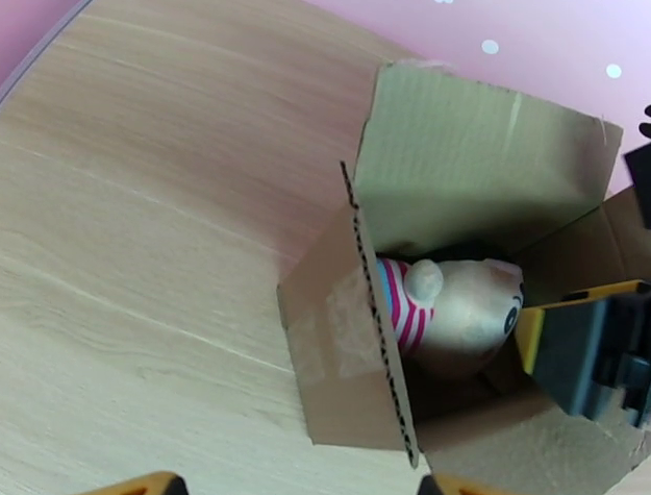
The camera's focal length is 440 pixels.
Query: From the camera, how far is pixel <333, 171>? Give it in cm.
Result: 41.4 cm.
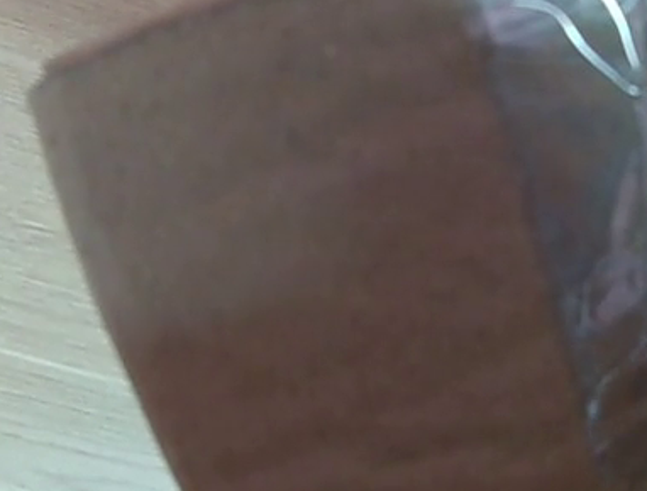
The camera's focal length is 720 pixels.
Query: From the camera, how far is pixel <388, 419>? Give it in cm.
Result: 6.8 cm.
